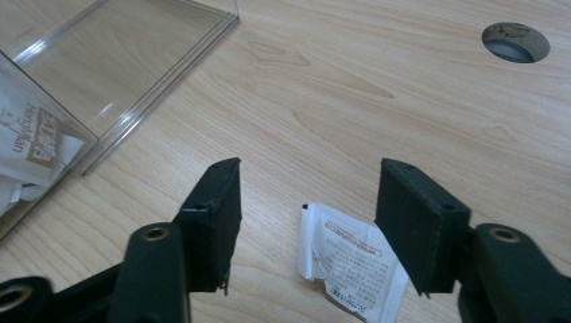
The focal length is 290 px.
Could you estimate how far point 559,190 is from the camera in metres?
0.17

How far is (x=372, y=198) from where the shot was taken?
180 mm

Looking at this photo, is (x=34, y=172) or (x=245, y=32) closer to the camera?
(x=34, y=172)

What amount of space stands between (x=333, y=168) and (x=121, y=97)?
0.18 meters

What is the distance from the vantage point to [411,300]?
151 millimetres

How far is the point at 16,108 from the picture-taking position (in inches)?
6.77

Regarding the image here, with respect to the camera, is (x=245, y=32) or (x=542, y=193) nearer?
(x=542, y=193)

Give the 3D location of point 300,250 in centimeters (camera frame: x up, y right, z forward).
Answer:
(-4.6, 0.8, 15.1)

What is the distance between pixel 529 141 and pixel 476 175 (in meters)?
0.05

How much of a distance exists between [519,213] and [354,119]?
11.3 centimetres

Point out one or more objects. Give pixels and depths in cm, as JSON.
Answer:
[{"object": "single white sachet", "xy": [350, 259], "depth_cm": 15.7}]

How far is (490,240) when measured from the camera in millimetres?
64

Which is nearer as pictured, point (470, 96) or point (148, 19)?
point (470, 96)

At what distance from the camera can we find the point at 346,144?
0.20 meters

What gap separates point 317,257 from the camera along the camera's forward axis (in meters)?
0.15

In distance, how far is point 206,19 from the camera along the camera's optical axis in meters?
0.28

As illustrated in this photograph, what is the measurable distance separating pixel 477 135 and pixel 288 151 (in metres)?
0.13

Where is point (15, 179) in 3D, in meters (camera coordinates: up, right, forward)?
(-0.011, -0.161, 0.174)
